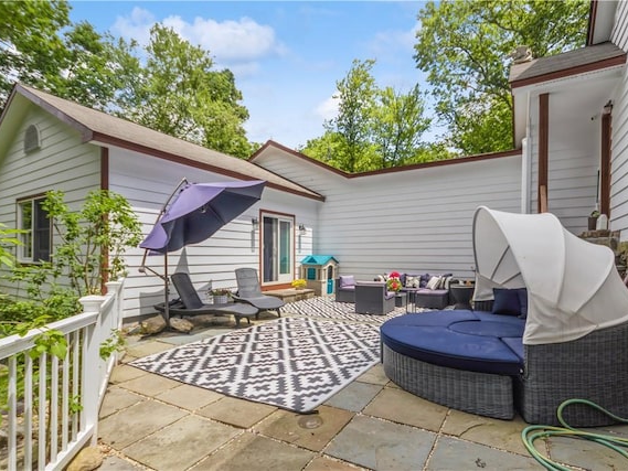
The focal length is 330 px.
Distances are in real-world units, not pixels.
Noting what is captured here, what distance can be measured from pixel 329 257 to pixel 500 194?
494cm

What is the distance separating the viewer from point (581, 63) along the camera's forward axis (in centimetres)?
547

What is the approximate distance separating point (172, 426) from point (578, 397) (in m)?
3.16

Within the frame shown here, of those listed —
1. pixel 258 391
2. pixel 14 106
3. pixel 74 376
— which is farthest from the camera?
pixel 14 106

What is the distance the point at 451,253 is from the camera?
9.23 m

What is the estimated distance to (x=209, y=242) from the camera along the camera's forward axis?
7338mm

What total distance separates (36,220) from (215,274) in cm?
417

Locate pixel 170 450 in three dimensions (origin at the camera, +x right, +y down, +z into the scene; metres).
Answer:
(-1.00, 1.49, 2.24)

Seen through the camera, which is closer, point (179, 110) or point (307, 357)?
point (307, 357)

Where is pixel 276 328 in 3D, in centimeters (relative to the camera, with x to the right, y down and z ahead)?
(-67, 164, 579)

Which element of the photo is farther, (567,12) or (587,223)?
(567,12)

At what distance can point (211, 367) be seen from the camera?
385cm

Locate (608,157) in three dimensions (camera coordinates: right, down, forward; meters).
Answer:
(5.55, -1.48, 6.37)

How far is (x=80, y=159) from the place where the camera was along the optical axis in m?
5.97

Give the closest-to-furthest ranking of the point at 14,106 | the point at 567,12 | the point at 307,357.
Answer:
the point at 307,357 < the point at 14,106 < the point at 567,12

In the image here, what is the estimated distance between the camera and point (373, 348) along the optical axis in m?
4.64

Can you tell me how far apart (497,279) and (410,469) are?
11.4 ft

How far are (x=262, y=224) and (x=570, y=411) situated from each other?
7279 millimetres

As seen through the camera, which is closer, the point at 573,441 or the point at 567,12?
the point at 573,441

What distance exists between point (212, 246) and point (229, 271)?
0.81m

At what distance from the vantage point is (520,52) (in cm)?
795

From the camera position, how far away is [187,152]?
25.1ft

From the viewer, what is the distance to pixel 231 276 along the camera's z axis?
7.91 metres
